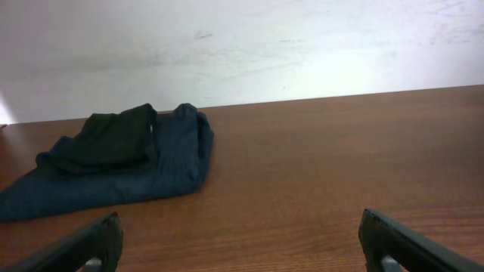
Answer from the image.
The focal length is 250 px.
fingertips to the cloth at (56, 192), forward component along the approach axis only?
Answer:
roughly 7.3 in
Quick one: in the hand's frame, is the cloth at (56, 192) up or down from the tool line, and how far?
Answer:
down by 5.3 in
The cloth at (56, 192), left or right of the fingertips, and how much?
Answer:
left by 9.7 in
